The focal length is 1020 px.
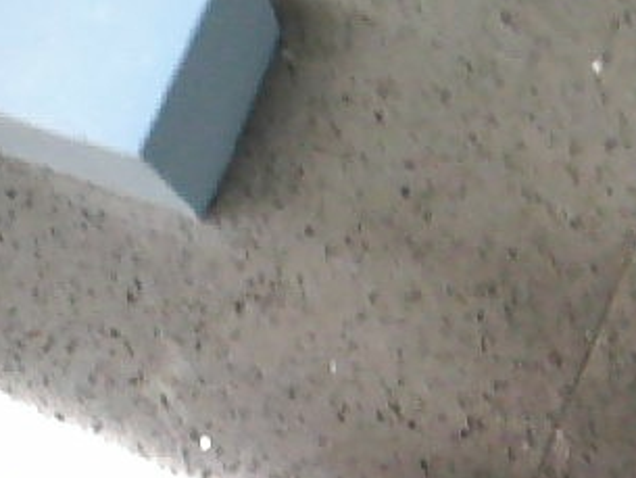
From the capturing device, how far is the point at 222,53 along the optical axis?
0.25m

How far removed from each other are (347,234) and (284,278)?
0.81 inches

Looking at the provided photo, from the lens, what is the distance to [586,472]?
25.5 centimetres

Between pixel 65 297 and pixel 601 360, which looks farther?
pixel 65 297

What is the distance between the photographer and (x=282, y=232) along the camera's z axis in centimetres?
27.9

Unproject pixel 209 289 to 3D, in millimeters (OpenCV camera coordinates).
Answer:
(-29, 14, 278)

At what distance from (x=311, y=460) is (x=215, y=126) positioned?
89 mm

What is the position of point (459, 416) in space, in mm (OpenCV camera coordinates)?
(37, 46, 262)

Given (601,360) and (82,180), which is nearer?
(601,360)

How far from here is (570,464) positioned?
0.839 ft

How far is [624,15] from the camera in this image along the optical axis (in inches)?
11.04

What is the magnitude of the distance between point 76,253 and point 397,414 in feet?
0.32

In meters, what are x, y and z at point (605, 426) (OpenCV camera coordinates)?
(0.073, 0.048, 0.257)

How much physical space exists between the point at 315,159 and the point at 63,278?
0.248ft

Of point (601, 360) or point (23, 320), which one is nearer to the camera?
point (601, 360)

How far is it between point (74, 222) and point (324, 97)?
0.08 m

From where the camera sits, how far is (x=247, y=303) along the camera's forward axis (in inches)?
10.85

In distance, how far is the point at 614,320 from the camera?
0.26 metres

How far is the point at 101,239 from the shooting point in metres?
0.28

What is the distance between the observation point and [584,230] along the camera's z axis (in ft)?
0.88

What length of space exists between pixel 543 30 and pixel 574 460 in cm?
11.7
